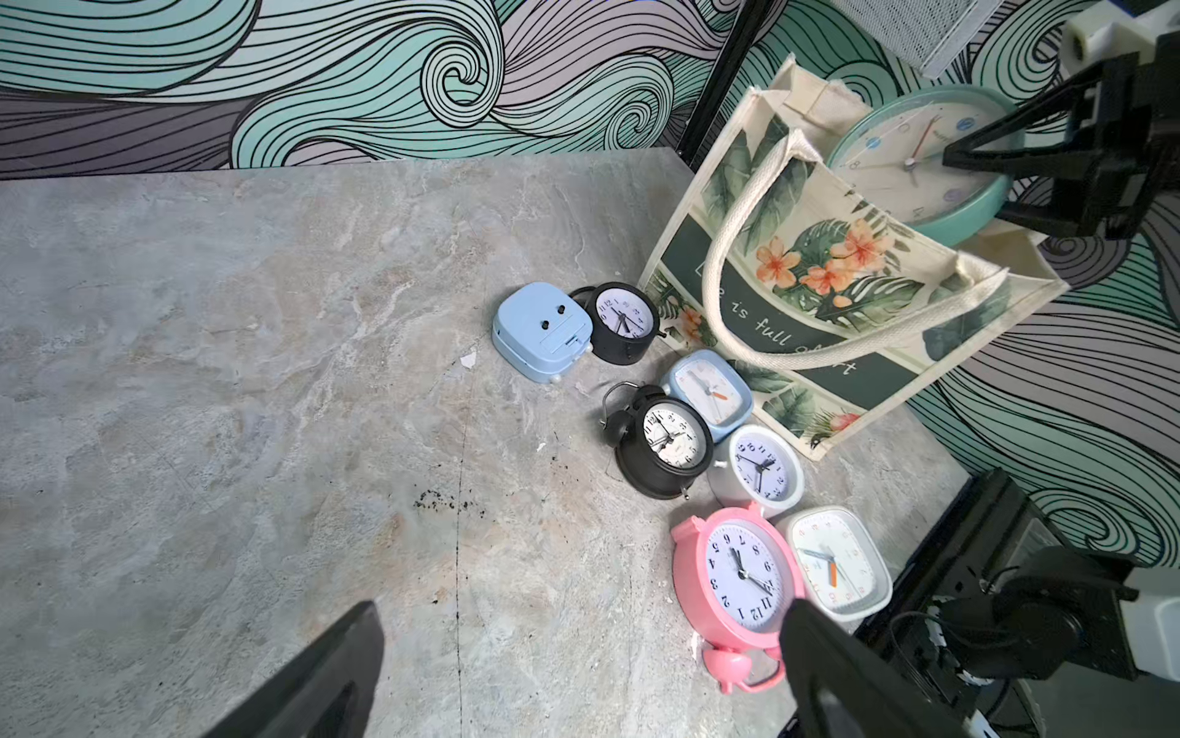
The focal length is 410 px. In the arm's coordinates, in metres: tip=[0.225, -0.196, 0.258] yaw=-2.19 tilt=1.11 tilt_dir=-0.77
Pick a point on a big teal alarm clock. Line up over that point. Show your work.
Big teal alarm clock: at (920, 160)
Going straight down, the gripper lands at: (476, 666)
Offset right in the picture ≈ 0.279 m
Offset up in the picture ≈ 0.310 m
Picture right, in the arm's axes = (cos(yaw), sin(yaw)) = (cos(-2.19), sin(-2.19)) = (-0.580, -0.814)
Picture up, in the arm's axes = (-sin(yaw), cos(yaw)) = (0.814, -0.580)
Move = offset right · picture right + offset up · picture up = 0.279 · (-0.580, -0.814) + 0.310 · (0.814, -0.580) = (0.091, -0.407) m
Goal = tip + move = (0.225, -0.196) + (0.091, -0.407) = (0.316, -0.603) m
Length of the move = √(0.091² + (-0.407)²) = 0.417 m
Lined up before the move (within 0.02 m)? 0.417 ≥ 0.02, so no
